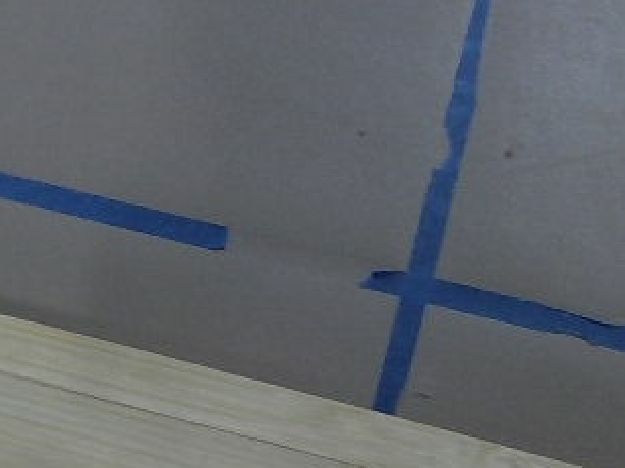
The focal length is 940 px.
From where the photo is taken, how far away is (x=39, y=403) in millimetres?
321

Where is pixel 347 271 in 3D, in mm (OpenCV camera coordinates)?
(12, 14, 340)

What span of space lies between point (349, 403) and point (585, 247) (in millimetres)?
100

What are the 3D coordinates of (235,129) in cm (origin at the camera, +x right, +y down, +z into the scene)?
(-2.9, -3.9, 35.7)

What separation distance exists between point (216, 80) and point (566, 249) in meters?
0.144

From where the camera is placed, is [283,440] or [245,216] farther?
[245,216]

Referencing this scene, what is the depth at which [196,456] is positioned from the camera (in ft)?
1.025

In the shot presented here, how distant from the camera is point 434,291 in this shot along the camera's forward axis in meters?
0.336

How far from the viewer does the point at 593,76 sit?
1.159 feet

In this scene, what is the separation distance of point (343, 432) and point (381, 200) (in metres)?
0.087

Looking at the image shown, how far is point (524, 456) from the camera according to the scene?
0.305 meters

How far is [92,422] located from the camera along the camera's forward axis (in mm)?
318

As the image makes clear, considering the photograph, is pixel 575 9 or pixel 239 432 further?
pixel 575 9

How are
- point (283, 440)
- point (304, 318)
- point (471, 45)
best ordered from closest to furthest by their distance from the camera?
point (283, 440)
point (304, 318)
point (471, 45)

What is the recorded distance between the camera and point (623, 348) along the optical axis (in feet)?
1.071

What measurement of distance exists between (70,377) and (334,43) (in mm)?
158

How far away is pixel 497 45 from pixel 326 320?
0.121 metres

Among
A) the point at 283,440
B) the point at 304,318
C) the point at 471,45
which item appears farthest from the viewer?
the point at 471,45

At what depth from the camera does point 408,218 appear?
344 millimetres

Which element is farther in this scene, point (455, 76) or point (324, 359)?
point (455, 76)

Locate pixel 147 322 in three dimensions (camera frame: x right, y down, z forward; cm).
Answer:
(-6.0, 3.2, 33.9)

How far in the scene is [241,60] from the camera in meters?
0.364

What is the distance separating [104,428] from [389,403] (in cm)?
9.9
